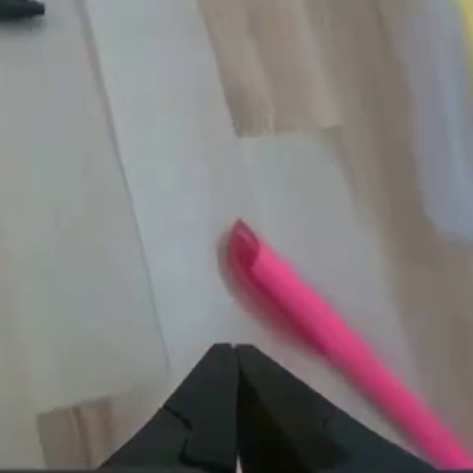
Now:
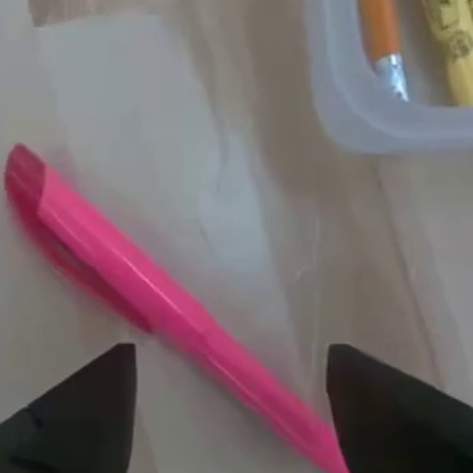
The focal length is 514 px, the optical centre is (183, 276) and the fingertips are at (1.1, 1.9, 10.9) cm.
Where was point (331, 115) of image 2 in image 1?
[444, 215]
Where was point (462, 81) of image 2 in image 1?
out of view
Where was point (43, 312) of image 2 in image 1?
[243, 339]
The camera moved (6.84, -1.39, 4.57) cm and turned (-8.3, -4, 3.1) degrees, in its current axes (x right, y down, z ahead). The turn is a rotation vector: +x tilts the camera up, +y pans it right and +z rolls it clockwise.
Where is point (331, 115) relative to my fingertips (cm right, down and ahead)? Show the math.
Same point in image 1: (444, 215)
Lens distortion: small
Corrected for the turn = (444, 215) rotated by (8.3, 4, -3.1) degrees = (494, 117)
Disparity in x = 494 - 331 = 163 px
Pixels from centre = 494 - 183 = 311 px
Depth = (focal length · move right - pixels from centre · move ahead) / disparity = (514 · 6.84 - 311 · 4.57) / 163 = (3515.76 - 1421.27) / 163 = 2094.49 / 163 = 12.8 cm
Right of the camera = (x - centre x) · depth / focal length = (331 - 183) · 12.8 / 514 = 3.7 cm
Down from the camera = (y - centre y) · depth / focal length = (115 - 276) · 12.8 / 514 = -4.0 cm
From the fingertips = (right, down, depth) - fingertips = (3.7, -4.0, 12.8) - (1.1, 1.9, 10.9) = (2.6, -5.9, 1.9) cm
Between the fingers? no
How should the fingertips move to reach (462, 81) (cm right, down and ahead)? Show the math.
Same point in image 1: out of view, so can't triangulate
Depth by eye ≈ 13.4 cm
Right of the camera = (x - centre x) · depth / focal length = (462 - 183) · 13.4 / 514 = 7.3 cm
Down from the camera = (y - centre y) · depth / focal length = (81 - 276) · 13.4 / 514 = -5.1 cm
From the fingertips = (right, down, depth) - fingertips = (7.3, -5.1, 13.4) - (1.1, 1.9, 10.9) = (6.2, -7.0, 2.5) cm
Between the fingers? no
